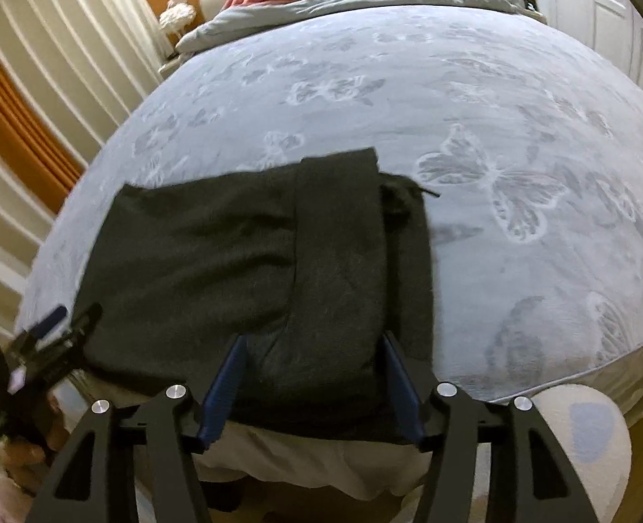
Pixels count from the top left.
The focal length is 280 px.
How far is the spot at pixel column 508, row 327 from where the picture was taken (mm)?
135 millimetres, roughly.
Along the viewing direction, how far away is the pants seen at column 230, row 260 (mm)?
171 millimetres, roughly.
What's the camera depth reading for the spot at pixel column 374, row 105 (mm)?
Maybe 278 millimetres.
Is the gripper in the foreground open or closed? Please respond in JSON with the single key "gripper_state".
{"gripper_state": "open"}
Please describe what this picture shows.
A gripper with two dark jaws is positioned before a folded dark garment lying on a bed with a pale, butterfly-patterned cover.
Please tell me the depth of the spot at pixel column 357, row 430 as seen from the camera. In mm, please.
Depth: 119 millimetres.
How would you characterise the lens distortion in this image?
Wide-angle, with visibly curved edges
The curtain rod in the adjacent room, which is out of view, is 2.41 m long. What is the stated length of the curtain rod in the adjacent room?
2.41 m
